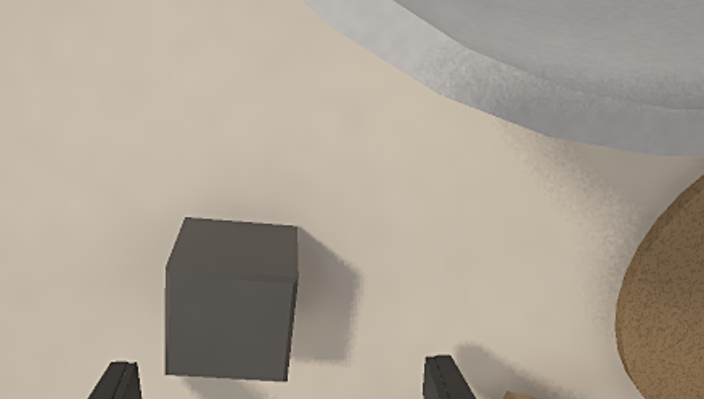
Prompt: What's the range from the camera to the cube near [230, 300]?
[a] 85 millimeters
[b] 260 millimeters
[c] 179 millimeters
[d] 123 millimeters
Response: d

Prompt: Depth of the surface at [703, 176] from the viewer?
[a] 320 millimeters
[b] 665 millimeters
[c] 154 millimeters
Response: c

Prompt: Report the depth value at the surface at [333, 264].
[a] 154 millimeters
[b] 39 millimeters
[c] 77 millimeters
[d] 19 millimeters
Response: a

